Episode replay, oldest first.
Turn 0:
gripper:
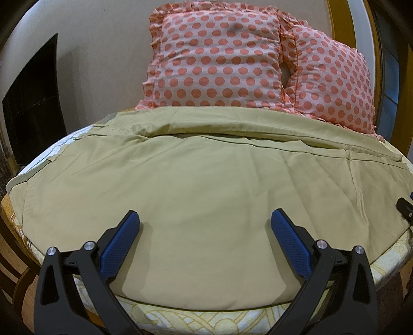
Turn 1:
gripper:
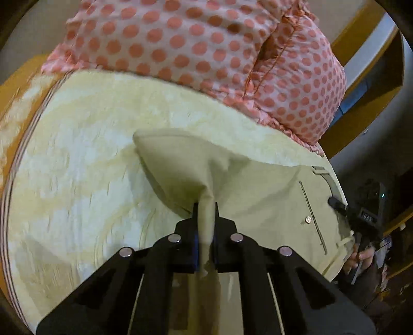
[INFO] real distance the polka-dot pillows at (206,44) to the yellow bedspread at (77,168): 28.6 cm
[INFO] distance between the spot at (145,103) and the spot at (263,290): 23.7 cm
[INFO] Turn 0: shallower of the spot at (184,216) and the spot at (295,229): The spot at (295,229)
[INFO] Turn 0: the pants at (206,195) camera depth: 13.2 cm
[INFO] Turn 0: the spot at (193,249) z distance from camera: 9.1 cm
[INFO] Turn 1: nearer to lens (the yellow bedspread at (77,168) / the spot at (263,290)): The spot at (263,290)
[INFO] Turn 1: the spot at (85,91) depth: 16.0 cm
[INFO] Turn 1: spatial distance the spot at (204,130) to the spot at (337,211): 26.6 cm
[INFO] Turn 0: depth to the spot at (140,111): 41.0 cm
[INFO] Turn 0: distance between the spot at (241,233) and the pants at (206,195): 4.6 cm
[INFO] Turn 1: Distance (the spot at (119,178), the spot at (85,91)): 16.0 cm
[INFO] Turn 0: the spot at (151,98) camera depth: 48.3 cm
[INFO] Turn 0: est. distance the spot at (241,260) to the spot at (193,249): 3.1 cm
